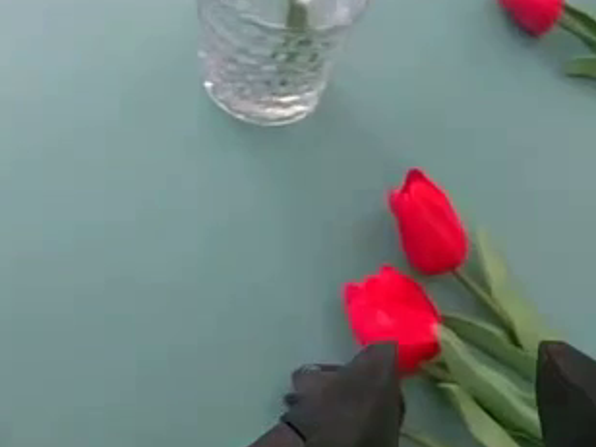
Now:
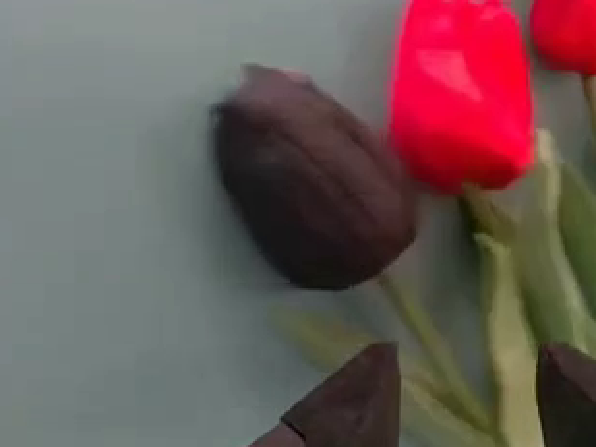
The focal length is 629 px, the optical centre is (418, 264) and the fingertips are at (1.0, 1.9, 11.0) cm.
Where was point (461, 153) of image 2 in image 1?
[406, 351]
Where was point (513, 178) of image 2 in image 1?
[440, 348]
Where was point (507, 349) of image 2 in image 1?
[485, 434]
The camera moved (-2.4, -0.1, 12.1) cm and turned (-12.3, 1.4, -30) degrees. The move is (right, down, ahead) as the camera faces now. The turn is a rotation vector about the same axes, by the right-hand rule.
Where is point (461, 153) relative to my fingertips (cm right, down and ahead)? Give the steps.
Match in image 1: (406, 351)
Lens distortion: small
With the camera's turn undone = (406, 351) rotated by (12.3, -1.4, 30) degrees = (384, 200)
Parallax in x = 384 − 461 = -77 px
Pixels from centre = 384 − 418 = -34 px
Depth = (focal length × move right − pixels from centre × move ahead) ÷ parallax = (629 × (-2.4) − (-34) × 12.1) ÷ (-77) = (-1509.6 − (-411.4)) ÷ (-77) = -1098.2 ÷ (-77) = 14.3 cm
Right of the camera = (x − centre x) × depth ÷ focal length = (461 − 418) × 14.3 ÷ 629 = 1.0 cm
Down from the camera = (y − centre y) × depth ÷ focal length = (153 − 264) × 14.3 ÷ 629 = -2.5 cm
From the fingertips = (right, down, depth) − fingertips = (1.0, -2.5, 14.3) − (1.0, 1.9, 11.0) = (0.0, -4.4, 3.3) cm
Between the fingers? no
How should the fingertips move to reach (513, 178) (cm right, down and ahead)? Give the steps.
Match in image 1: (440, 348)
Lens distortion: small
With the camera's turn undone = (440, 348) rotated by (12.3, -1.4, 30) degrees = (415, 214)
Parallax in x = 415 − 513 = -98 px
Pixels from centre = 415 − 418 = -3 px
Depth = (focal length × move right − pixels from centre × move ahead) ÷ parallax = (629 × (-2.4) − (-3) × 12.1) ÷ (-98) = (-1509.6 − (-36.3)) ÷ (-98) = -1473.3 ÷ (-98) = 15.0 cm
Right of the camera = (x − centre x) × depth ÷ focal length = (513 − 418) × 15.0 ÷ 629 = 2.3 cm
Down from the camera = (y − centre y) × depth ÷ focal length = (178 − 264) × 15.0 ÷ 629 = -2.1 cm
From the fingertips = (right, down, depth) − fingertips = (2.3, -2.1, 15.0) − (1.0, 1.9, 11.0) = (1.3, -4.0, 4.0) cm
Between the fingers? no
